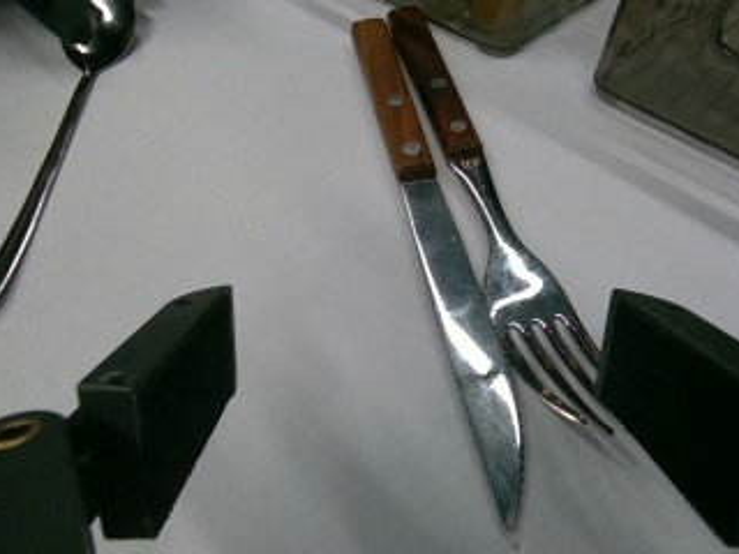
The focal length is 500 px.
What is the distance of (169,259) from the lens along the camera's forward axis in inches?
6.31

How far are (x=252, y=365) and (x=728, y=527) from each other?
0.348 ft

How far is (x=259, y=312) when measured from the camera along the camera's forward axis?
14.6 cm

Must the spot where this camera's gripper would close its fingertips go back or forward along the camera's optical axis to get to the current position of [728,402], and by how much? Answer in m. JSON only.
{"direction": "back", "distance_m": 0.049}

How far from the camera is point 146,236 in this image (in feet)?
0.55

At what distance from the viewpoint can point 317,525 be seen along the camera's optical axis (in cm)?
11.2

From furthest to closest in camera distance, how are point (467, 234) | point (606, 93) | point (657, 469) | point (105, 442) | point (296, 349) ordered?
1. point (606, 93)
2. point (467, 234)
3. point (296, 349)
4. point (657, 469)
5. point (105, 442)

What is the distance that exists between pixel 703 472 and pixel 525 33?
0.632ft

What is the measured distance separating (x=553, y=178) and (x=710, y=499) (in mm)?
120

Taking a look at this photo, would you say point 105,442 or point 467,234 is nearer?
point 105,442

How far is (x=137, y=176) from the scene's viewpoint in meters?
0.18

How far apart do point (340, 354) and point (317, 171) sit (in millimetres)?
73

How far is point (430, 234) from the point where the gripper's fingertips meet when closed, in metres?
0.05

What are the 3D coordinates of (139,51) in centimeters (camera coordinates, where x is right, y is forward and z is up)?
(-11.0, 23.8, 10.8)

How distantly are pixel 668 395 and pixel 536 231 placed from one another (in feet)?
0.29

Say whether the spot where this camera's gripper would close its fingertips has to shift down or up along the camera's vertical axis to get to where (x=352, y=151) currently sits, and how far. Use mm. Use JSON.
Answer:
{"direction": "up", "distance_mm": 53}

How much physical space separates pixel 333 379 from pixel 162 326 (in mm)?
63

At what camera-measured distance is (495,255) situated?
0.493 ft

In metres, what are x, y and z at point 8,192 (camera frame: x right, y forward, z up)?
(-0.135, 0.186, 0.032)

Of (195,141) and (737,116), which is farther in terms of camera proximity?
(195,141)

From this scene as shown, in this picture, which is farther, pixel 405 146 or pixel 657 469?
pixel 405 146

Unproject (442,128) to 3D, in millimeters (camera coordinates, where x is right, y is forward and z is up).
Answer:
(25, 176, 52)

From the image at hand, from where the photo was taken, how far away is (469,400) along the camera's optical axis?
125 mm

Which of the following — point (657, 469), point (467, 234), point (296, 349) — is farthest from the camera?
point (467, 234)

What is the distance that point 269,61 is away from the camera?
0.733 ft

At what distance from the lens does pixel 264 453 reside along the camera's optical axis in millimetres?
122

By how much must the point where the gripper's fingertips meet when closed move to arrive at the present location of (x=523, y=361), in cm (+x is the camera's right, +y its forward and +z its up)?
(3.1, 1.7, -1.5)
